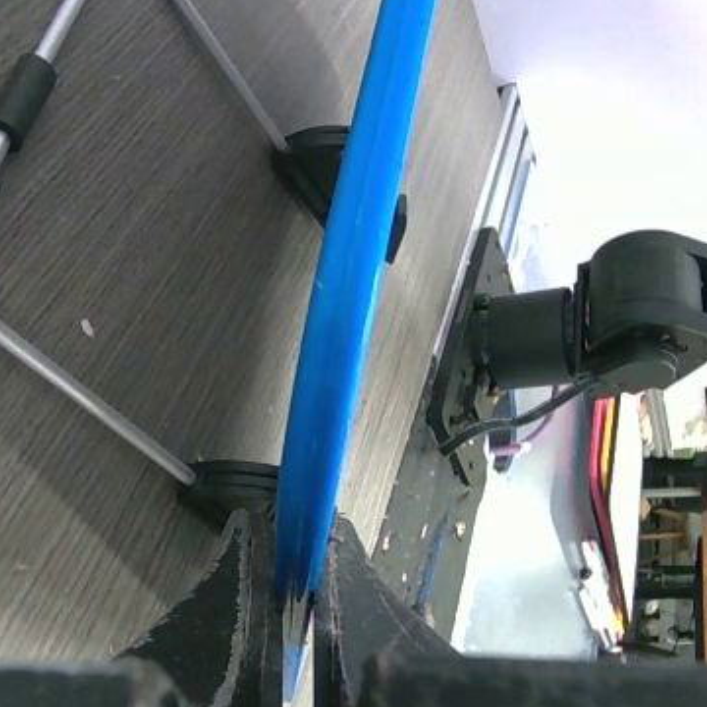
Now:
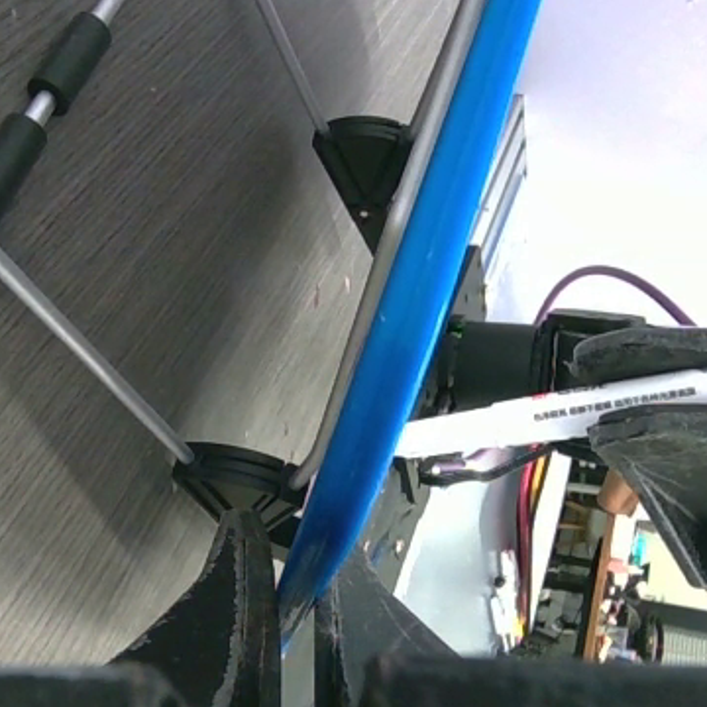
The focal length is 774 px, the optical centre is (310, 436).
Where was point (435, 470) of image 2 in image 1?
[487, 454]
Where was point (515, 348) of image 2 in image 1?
[545, 314]
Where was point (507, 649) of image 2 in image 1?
[608, 646]
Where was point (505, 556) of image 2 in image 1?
[587, 547]
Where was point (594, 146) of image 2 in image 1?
[592, 119]
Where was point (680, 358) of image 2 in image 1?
moved
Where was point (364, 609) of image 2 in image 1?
on the gripper
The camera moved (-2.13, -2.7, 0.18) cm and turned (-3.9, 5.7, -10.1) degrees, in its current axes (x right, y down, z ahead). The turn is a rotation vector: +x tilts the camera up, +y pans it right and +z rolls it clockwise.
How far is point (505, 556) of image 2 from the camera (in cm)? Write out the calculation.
Match in image 1: (587, 547)
Lens distortion: small
Without the rotation = (587, 547) rotated by (3.9, -5.7, 10.1) degrees = (483, 530)
Shift in y = 530 - 556 = -26 px
Pixels from centre = 530 - 436 = 94 px
Depth = (focal length * move down - pixels from centre * move ahead) / shift = (774 * (-2.7) - 94 * 0.18) / (-26) = (-2089.8 - 16.92) / (-26) = -2106.72 / (-26) = 81.0 cm
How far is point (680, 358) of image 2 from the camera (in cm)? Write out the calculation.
Match in image 1: it moved, so can't triangulate
Depth by eye ≈ 15.5 cm
